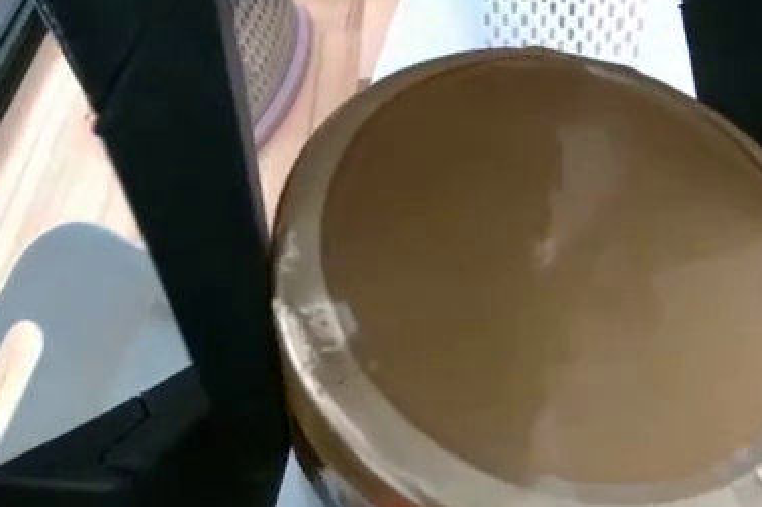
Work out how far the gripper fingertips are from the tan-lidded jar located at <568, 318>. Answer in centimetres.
4.5
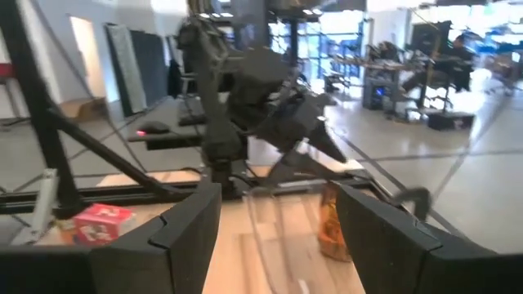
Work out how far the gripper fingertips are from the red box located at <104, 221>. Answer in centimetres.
35.4
